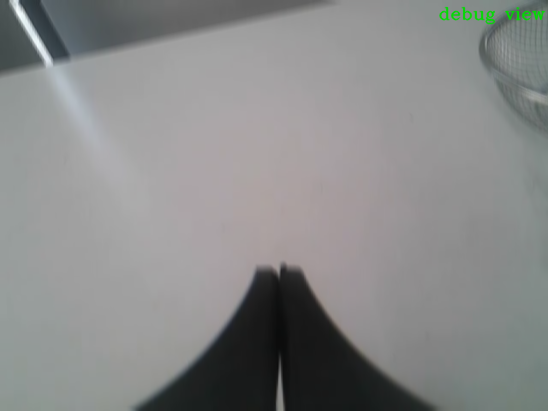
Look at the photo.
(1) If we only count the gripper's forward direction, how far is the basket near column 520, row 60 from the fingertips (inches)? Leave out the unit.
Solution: 12.7
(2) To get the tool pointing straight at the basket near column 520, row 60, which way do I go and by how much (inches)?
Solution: right by 9.2 / up by 1.7
